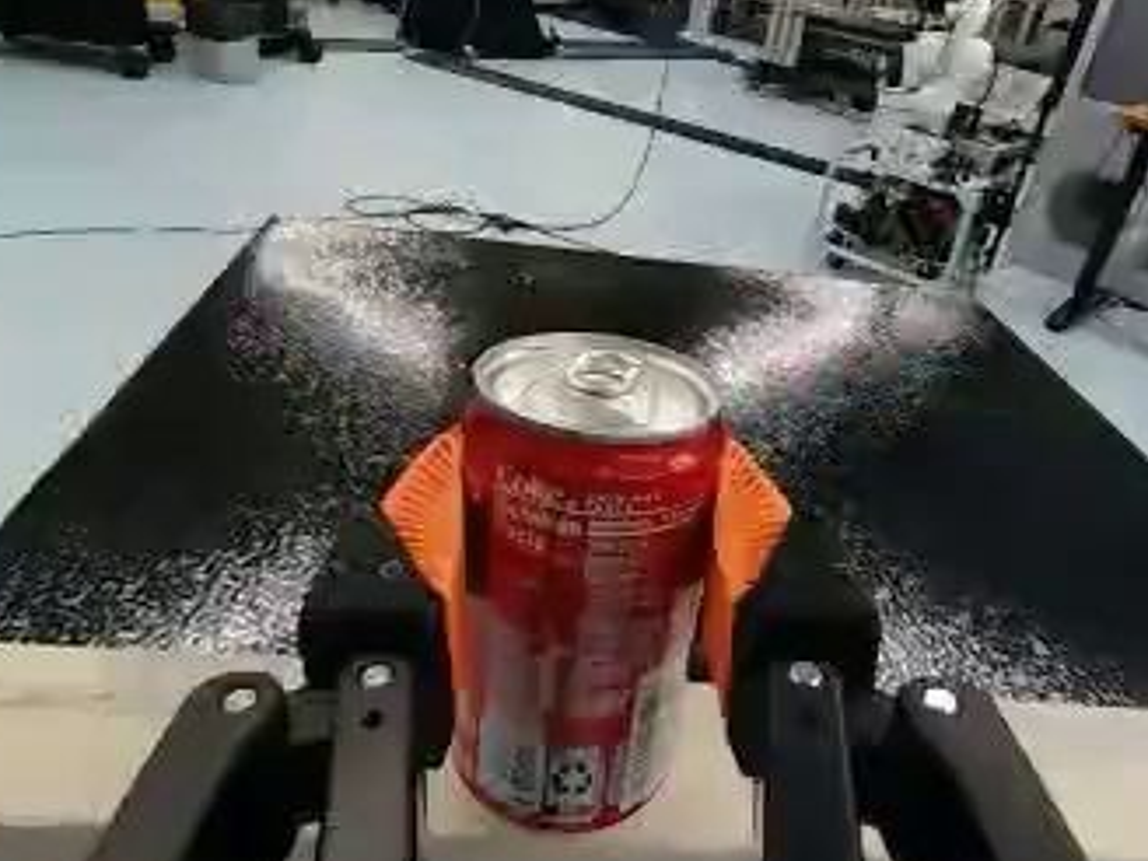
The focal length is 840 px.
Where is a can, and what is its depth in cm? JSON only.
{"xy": [596, 593], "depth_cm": 17.1}
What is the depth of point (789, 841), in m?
0.103
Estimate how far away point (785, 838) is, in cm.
10.4
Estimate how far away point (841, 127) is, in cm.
525.3
